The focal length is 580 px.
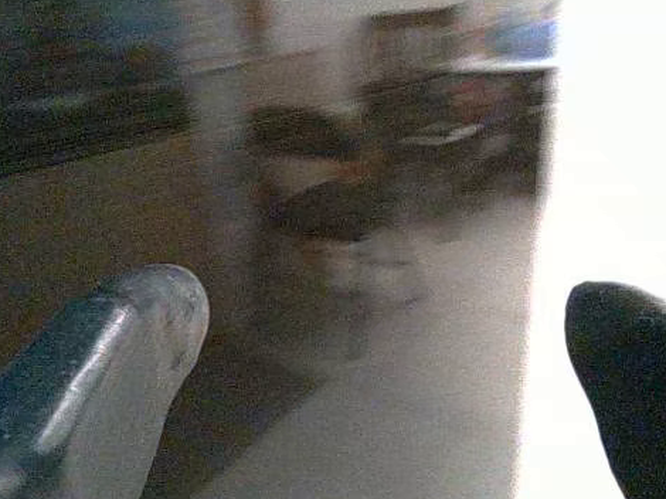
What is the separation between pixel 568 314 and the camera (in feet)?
0.339

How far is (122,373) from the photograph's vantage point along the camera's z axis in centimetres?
7.0

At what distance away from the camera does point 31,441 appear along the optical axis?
0.185ft

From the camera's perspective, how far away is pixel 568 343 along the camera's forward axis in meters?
0.102

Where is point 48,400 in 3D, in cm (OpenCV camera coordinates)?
(-3.0, 1.6, 6.0)

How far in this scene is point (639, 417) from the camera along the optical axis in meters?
0.079

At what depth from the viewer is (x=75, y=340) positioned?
0.068 m

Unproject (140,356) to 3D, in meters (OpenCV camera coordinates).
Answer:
(-0.026, 0.014, 0.077)

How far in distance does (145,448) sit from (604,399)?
0.227ft

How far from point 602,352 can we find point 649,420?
0.014m

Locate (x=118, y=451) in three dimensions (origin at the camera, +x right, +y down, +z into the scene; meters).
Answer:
(-0.026, 0.025, 0.070)

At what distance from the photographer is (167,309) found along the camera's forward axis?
8.7cm

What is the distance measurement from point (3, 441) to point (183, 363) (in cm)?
4.3

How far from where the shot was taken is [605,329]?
89 millimetres

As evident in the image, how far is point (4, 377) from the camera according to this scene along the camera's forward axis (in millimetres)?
64
